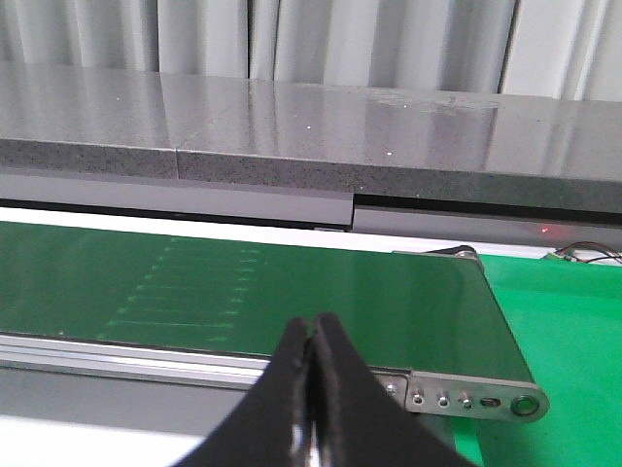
[request] For this image, determine the depth of pixel 233,301.
[reply] Around 348 mm.
[request] Depth reading at pixel 605,392?
[reply] Roughly 372 mm.
[request] depth from camera for pixel 203,351
[reply] It's roughly 297 mm from the lens.
